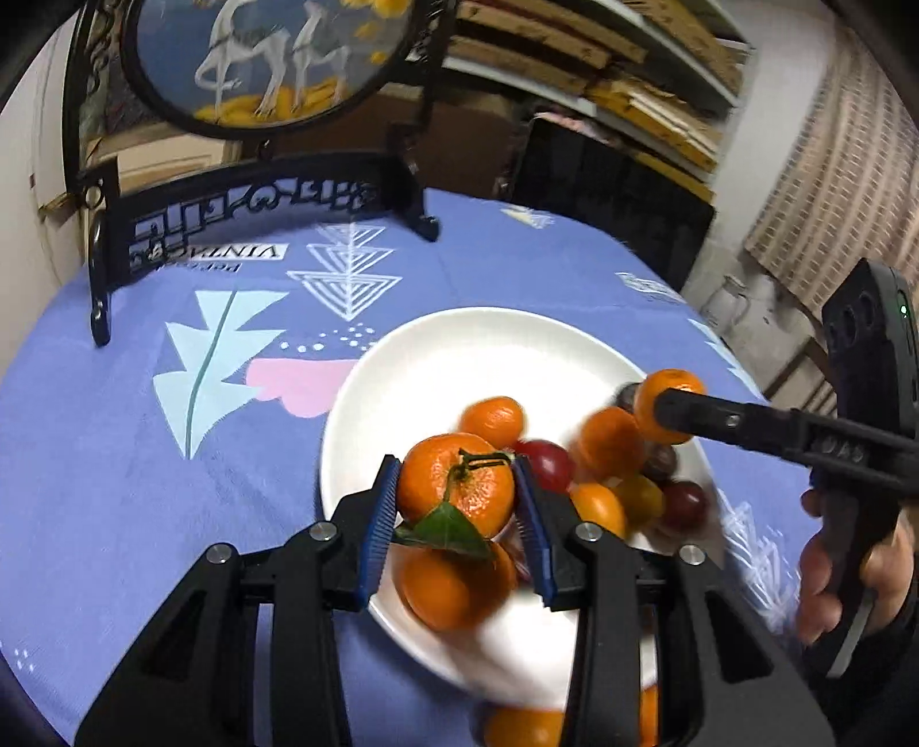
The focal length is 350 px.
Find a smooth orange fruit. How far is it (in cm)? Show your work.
Location: (499, 421)
Edge pixels: (469, 406), (522, 432)
Apparent size = sqrt((522 - 469)**2 + (432 - 406)**2) = 59 px
Physical size ~ 3.1 cm
Depth = focal length * physical size / apparent size = 350 * 3.1 / 59 = 18.4 cm
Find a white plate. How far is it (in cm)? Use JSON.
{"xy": [406, 392], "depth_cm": 20.7}
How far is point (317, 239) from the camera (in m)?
0.35
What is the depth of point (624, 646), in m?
0.04
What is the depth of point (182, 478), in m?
0.14
